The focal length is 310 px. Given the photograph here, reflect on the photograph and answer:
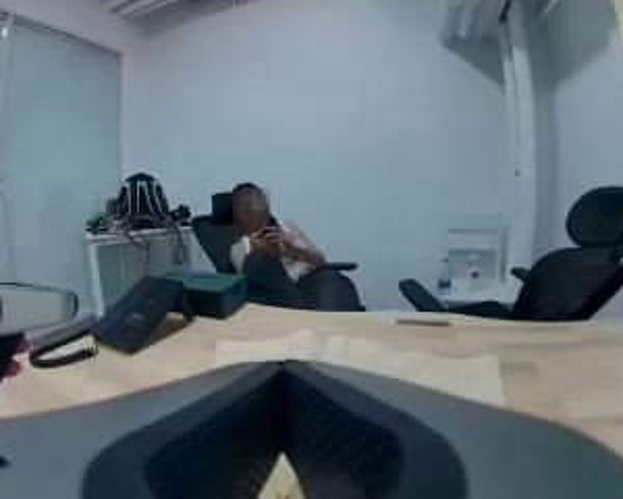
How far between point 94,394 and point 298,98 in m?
2.101

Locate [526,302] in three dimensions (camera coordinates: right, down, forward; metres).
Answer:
(0.510, 0.136, 0.681)

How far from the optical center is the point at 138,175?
1.944 m

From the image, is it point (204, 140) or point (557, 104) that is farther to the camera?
point (204, 140)

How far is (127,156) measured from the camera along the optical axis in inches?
97.31

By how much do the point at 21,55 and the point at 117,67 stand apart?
903mm

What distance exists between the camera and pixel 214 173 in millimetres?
2280

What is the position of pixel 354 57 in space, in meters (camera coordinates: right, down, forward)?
(0.313, -1.298, 1.889)

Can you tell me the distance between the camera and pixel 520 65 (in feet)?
4.154

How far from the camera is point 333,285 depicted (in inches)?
51.49

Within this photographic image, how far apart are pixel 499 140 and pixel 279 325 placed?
182.4 centimetres

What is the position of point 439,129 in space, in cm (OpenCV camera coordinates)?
(82.2, -73.6, 183.1)

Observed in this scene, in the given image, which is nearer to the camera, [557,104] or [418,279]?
[557,104]

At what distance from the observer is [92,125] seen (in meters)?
2.083

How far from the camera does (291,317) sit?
2.394ft

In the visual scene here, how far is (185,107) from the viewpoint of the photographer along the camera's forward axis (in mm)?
2272

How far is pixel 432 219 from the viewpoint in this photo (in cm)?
192.6

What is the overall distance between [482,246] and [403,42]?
4.653 feet

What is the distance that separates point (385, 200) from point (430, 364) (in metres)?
1.595

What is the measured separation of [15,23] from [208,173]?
187.8 centimetres
